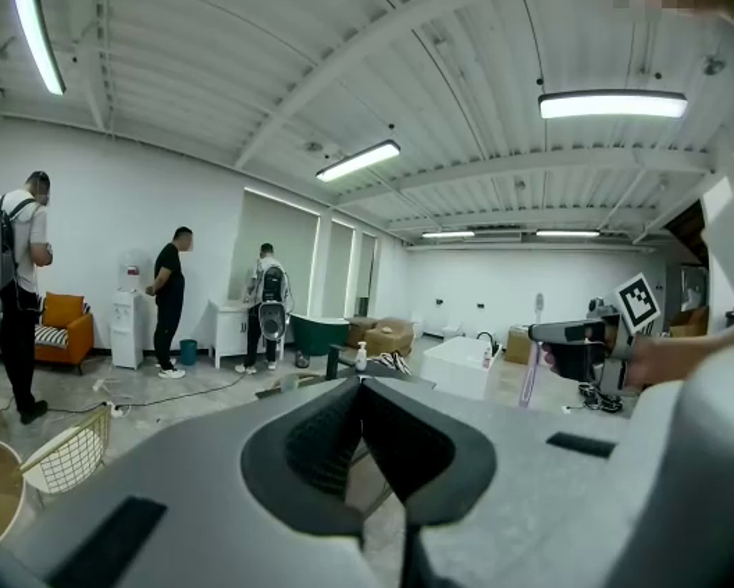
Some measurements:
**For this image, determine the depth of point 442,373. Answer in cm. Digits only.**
213.6

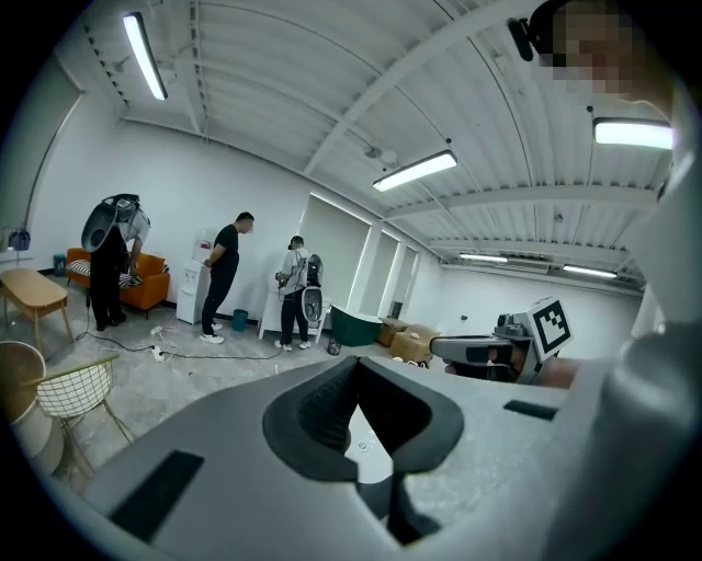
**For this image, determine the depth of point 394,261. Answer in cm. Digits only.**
408.1

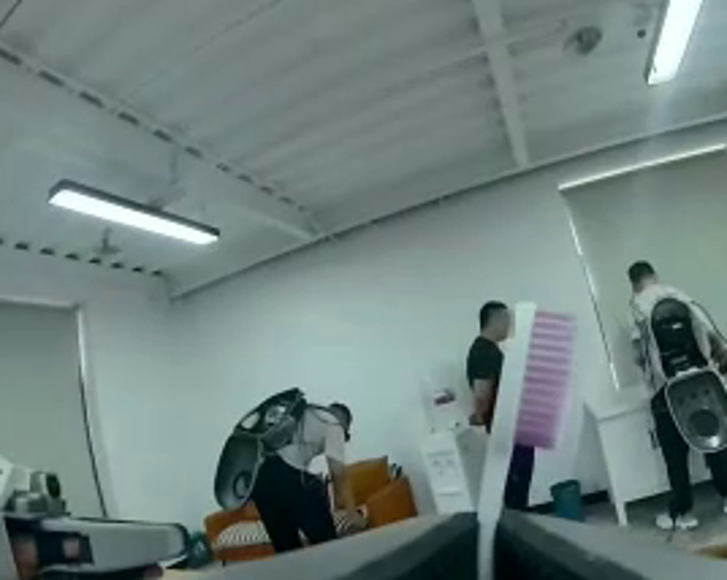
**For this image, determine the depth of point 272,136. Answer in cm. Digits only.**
247.8

